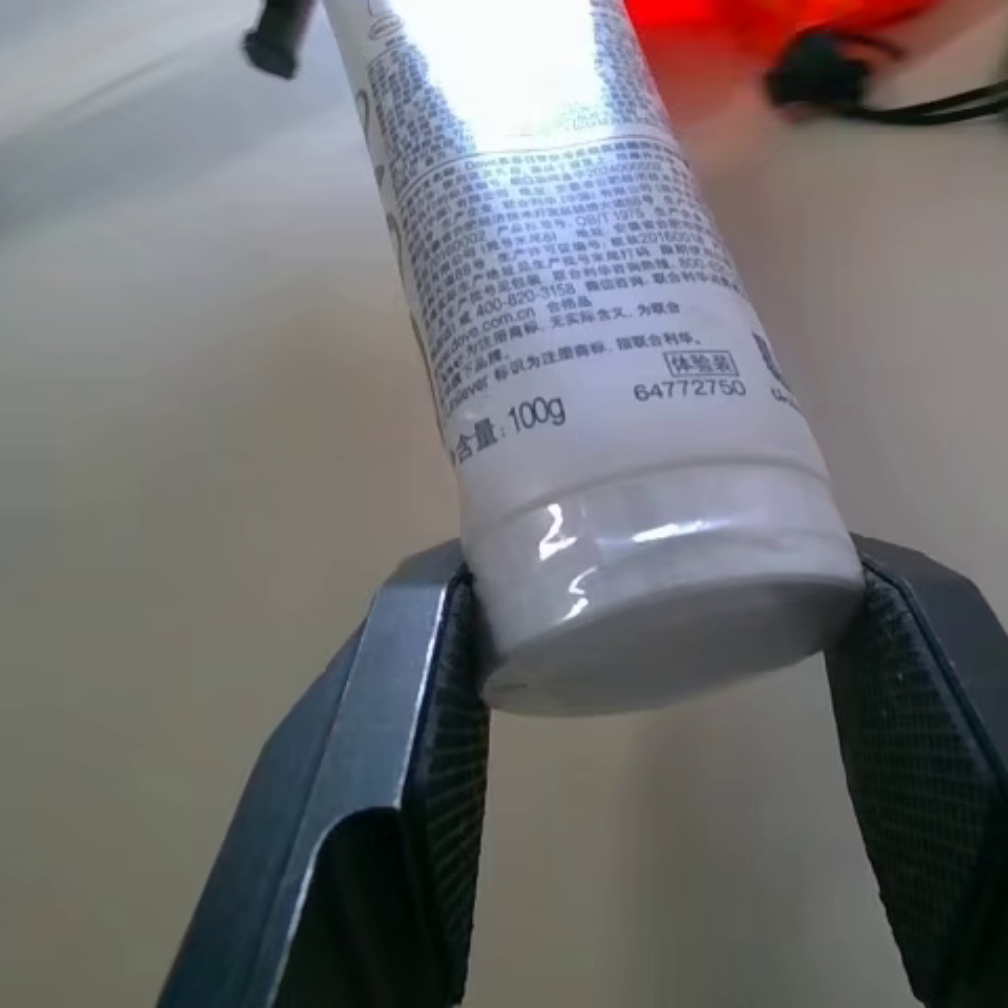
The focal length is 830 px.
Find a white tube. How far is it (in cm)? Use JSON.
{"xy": [658, 544], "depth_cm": 7.2}
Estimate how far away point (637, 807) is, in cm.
8.4
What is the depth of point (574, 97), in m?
0.105
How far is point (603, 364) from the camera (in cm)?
8.2
